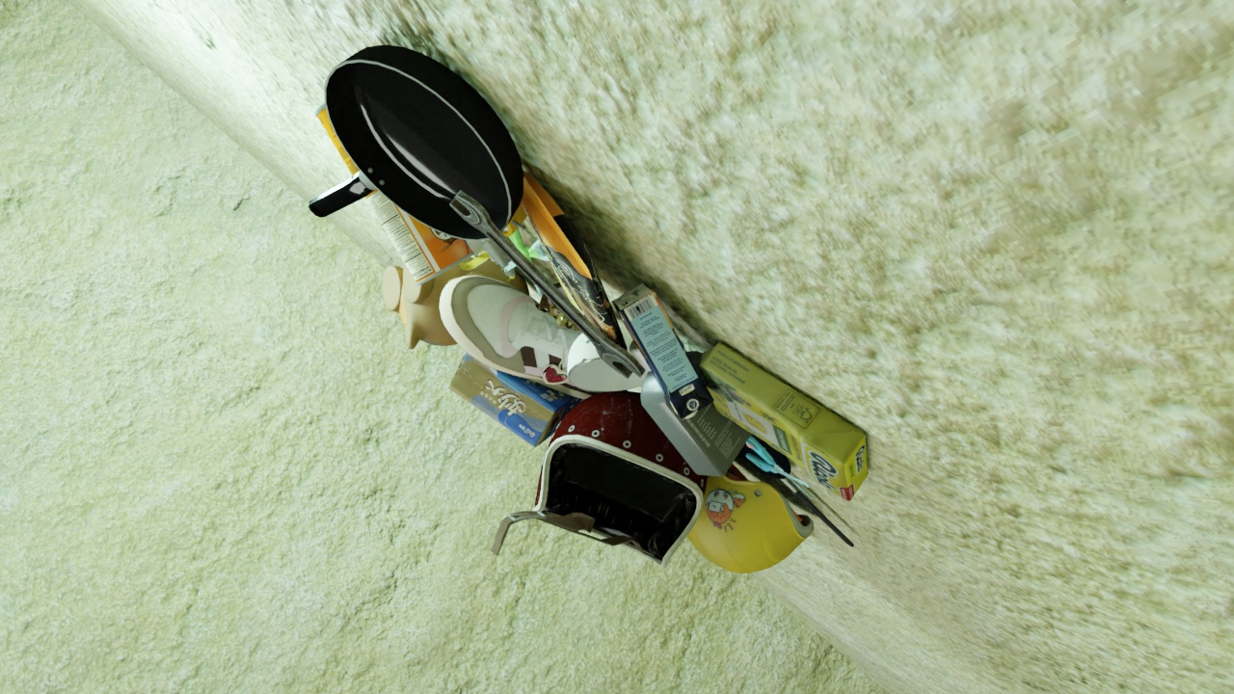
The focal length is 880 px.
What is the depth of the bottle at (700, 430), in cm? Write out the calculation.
Edge pixels: (641, 389), (733, 462)
Actual size parallel to the image plane: about 12.9 cm
Apparent size = sqrt((733 - 641)^2 + (462 - 389)^2) = 117 px
Depth = focal length * actual size / apparent size = 880 * 12.9 / 117 = 97.0 cm
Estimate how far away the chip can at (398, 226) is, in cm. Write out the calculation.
Edge pixels: (316, 112), (468, 258)
Actual size parallel to the image plane: about 23.6 cm
Apparent size = sqrt((468 - 316)^2 + (258 - 112)^2) = 211 px
Depth = focal length * actual size / apparent size = 880 * 23.6 / 211 = 98.4 cm
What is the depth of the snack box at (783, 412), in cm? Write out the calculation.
Edge pixels: (699, 364), (868, 474)
Actual size parallel to the image plane: about 20.0 cm
Apparent size = sqrt((868 - 699)^2 + (474 - 364)^2) = 202 px
Depth = focal length * actual size / apparent size = 880 * 20.0 / 202 = 87.1 cm
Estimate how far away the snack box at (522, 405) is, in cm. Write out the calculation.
Edge pixels: (451, 381), (558, 422)
Actual size parallel to the image plane: about 16.8 cm
Apparent size = sqrt((558 - 451)^2 + (422 - 381)^2) = 115 px
Depth = focal length * actual size / apparent size = 880 * 16.8 / 115 = 128.6 cm
